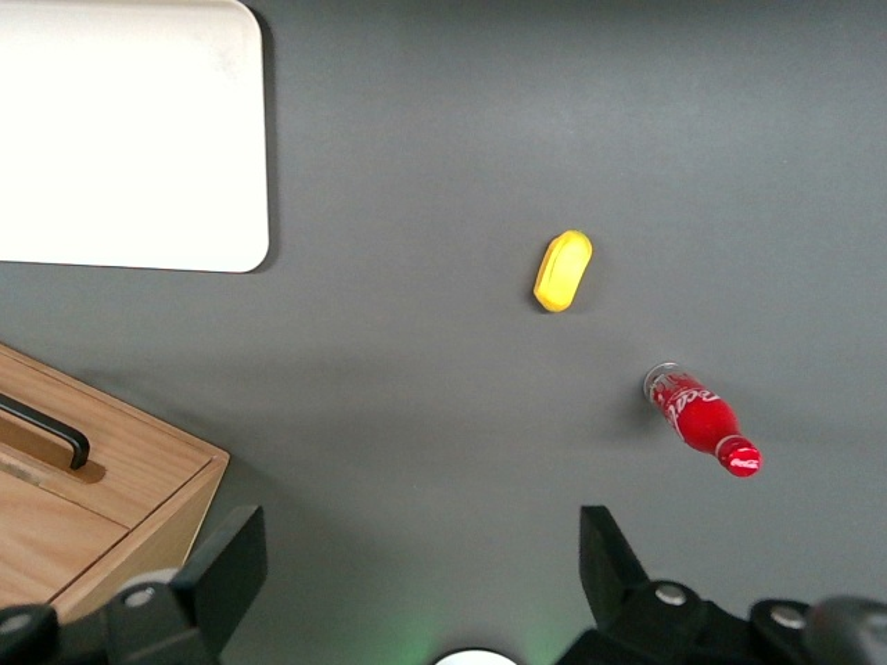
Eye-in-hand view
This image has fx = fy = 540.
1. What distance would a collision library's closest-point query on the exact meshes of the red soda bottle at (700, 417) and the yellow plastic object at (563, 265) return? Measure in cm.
12.6 cm
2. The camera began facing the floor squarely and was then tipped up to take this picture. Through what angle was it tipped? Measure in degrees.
13 deg
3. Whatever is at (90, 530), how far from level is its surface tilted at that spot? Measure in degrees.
88 deg
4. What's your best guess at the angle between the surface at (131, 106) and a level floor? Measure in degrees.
0 deg
